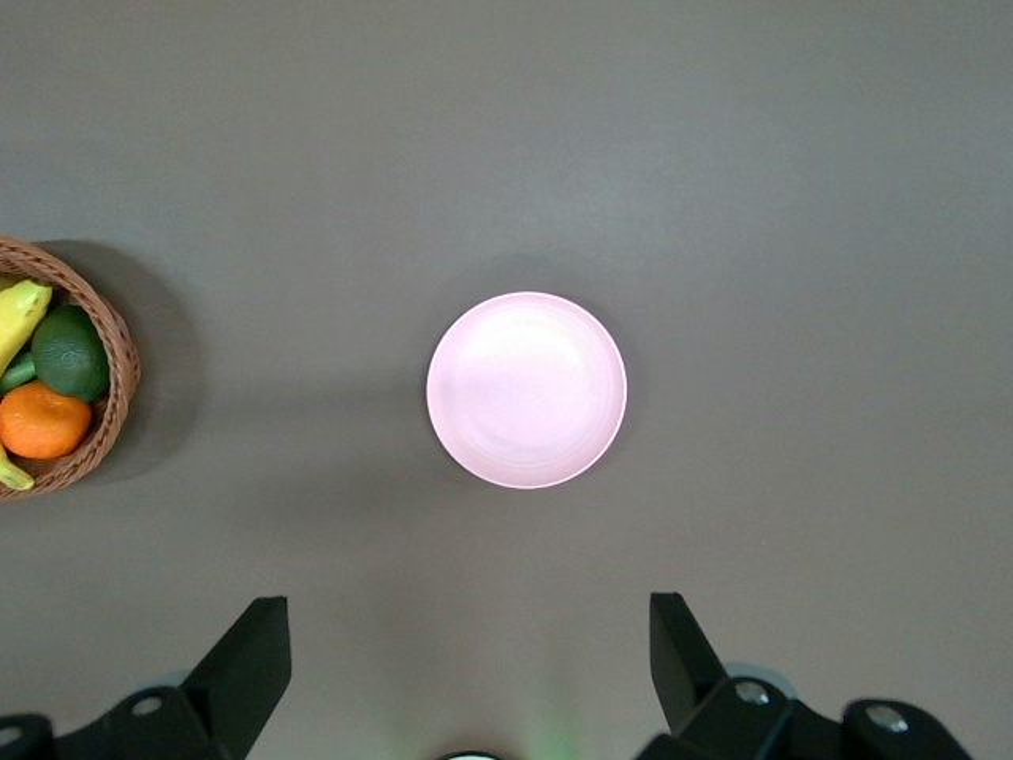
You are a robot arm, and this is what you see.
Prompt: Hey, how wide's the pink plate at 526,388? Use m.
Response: 0.195 m

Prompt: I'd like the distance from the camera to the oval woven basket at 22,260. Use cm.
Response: 53.8 cm

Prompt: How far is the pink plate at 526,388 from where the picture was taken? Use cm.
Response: 61.7 cm

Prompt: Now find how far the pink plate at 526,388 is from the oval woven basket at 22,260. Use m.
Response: 0.470 m

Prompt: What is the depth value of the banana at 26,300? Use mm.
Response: 532 mm

